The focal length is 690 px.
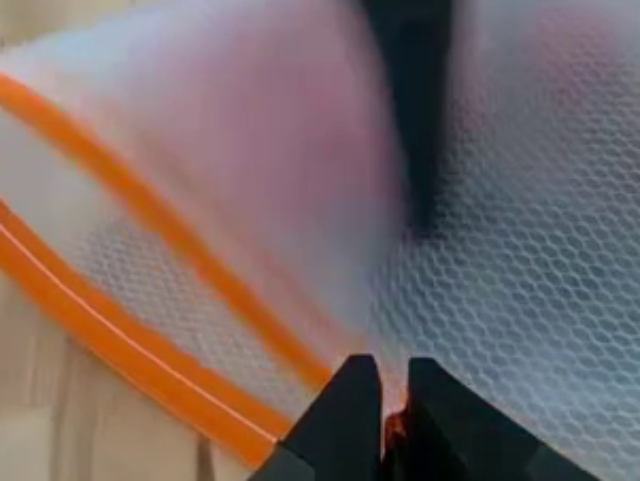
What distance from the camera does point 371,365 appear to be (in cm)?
10.0

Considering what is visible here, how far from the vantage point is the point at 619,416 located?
161 mm

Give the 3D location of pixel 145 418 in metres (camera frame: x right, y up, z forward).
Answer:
(-0.049, -0.050, 0.191)

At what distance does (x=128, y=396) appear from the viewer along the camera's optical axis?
0.644 feet

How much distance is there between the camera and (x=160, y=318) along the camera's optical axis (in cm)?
20.5

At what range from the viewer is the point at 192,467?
0.179 m

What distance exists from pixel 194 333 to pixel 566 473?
0.146 meters

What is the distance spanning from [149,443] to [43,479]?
0.029 meters

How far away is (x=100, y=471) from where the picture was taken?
0.182 meters

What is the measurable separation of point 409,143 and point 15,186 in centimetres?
15.7

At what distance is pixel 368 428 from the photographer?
0.255 ft

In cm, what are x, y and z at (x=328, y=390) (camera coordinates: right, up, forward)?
(0.1, -2.0, 9.0)

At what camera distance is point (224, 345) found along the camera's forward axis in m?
0.195

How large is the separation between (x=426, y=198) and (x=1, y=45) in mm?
271

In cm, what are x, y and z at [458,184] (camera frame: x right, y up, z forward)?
(4.1, 1.7, 20.5)

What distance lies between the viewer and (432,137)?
153 mm
